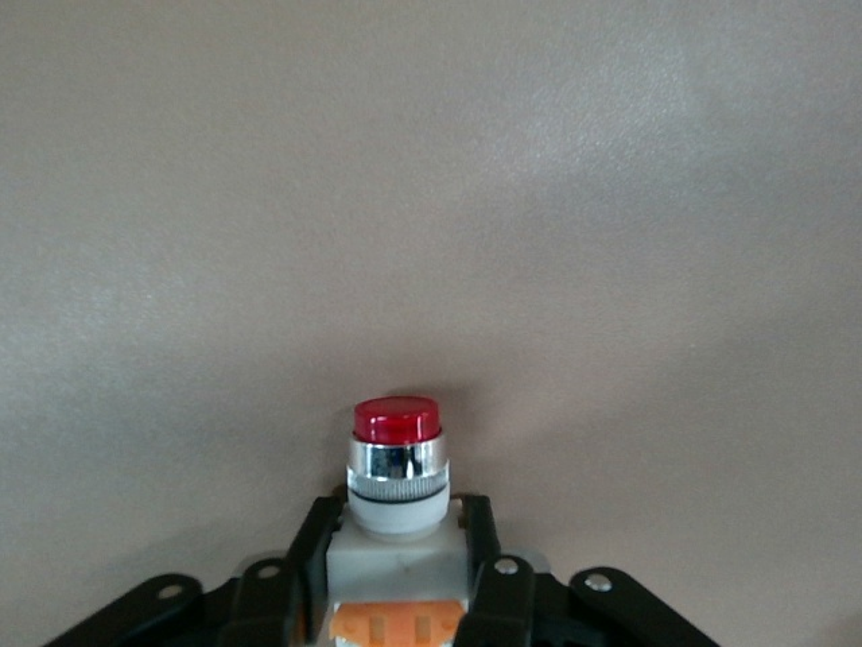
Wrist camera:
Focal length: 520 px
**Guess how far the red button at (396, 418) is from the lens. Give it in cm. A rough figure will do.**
14

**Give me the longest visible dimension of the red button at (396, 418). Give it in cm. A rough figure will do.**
2

